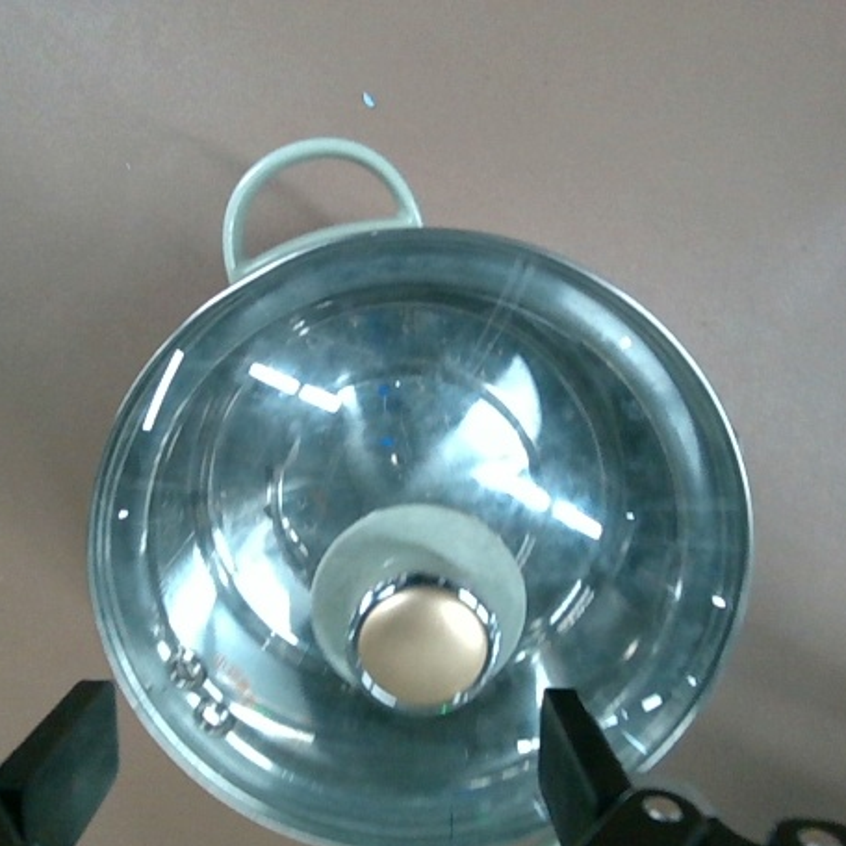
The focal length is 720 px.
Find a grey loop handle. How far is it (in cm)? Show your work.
Pixel: (325, 147)
Opposite edges: (224, 224), (398, 172)
Apparent size = √((398 − 224)² + (224 − 172)²) = 182 px
Actual size ≈ 6.3 cm
Depth = focal length × actual size ÷ apparent size = 720 × 6.3 ÷ 182 = 24.9 cm
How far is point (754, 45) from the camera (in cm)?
34.5
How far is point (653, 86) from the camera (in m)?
0.349
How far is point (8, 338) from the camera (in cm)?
37.8
